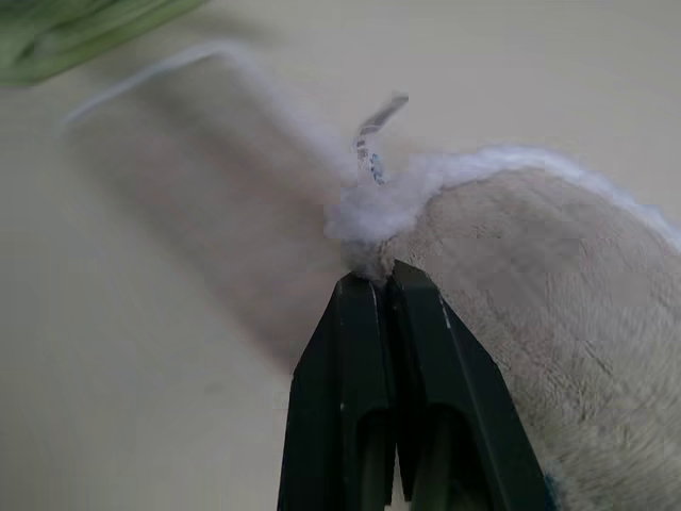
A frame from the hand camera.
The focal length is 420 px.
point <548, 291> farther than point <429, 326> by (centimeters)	3.0
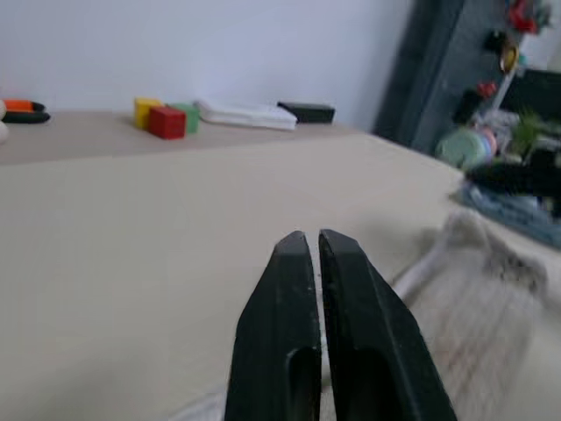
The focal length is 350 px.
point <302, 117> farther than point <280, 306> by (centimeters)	73.8
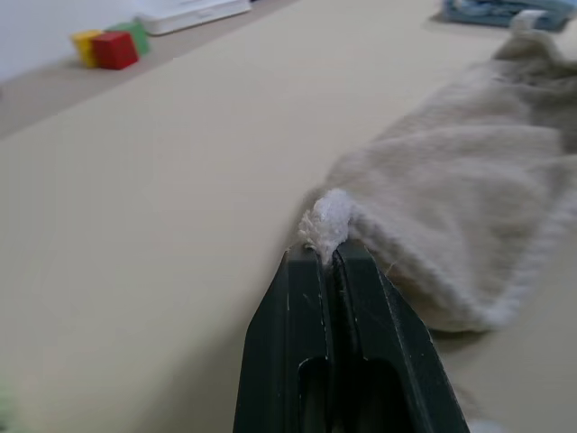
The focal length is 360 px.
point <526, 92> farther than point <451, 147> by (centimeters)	6.2
